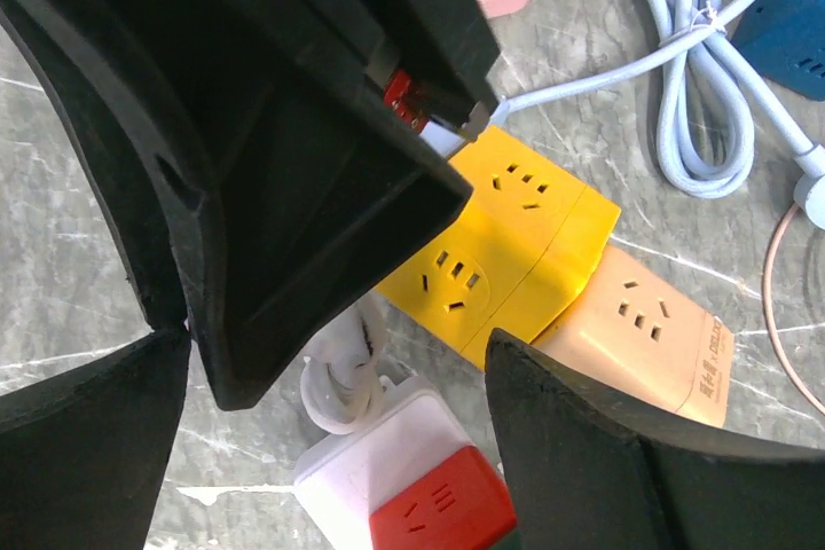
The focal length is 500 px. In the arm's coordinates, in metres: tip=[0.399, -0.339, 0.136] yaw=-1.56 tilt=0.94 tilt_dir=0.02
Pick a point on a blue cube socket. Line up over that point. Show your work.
Blue cube socket: at (788, 37)
Where the gripper would land: (337, 336)
Offset right in the image ~ 0.217 m
Offset up in the image ~ 0.145 m
Image right, in the arm's axes = (cos(yaw), sin(yaw)) = (cos(-1.56), sin(-1.56)) = (0.011, -1.000)
Image up, in the arm's axes = (-sin(yaw), cos(yaw)) = (1.000, 0.011)
Move = offset right * image right + offset up * image up = 0.217 * (0.011, -1.000) + 0.145 * (1.000, 0.011) = (0.147, -0.215) m
New position = tip + move = (0.399, -0.339) + (0.147, -0.215) = (0.546, -0.554) m
Length of the move = sqrt(0.147**2 + (-0.215)**2) = 0.260 m
Lined up before moving (within 0.02 m)? 0.260 >= 0.02, so no
